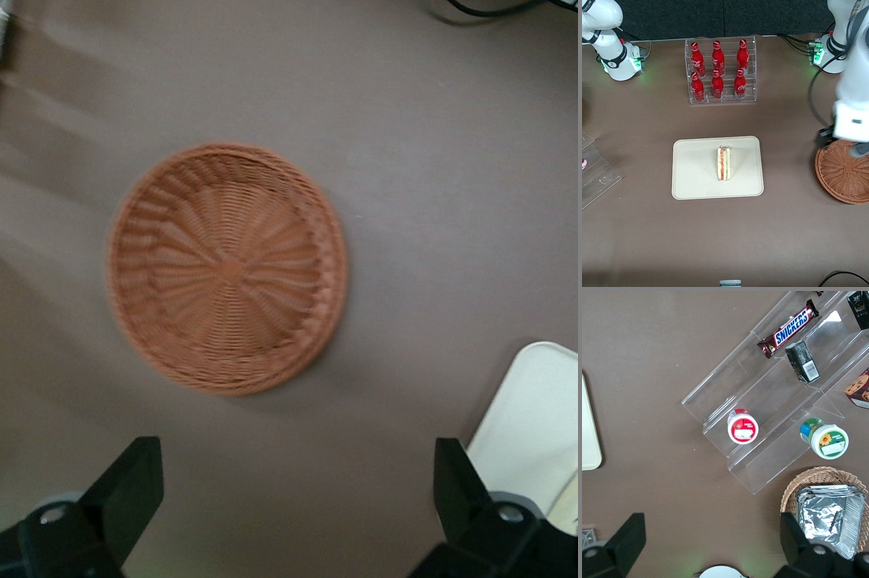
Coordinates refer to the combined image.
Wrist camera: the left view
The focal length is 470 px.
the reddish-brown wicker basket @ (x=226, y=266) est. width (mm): 292
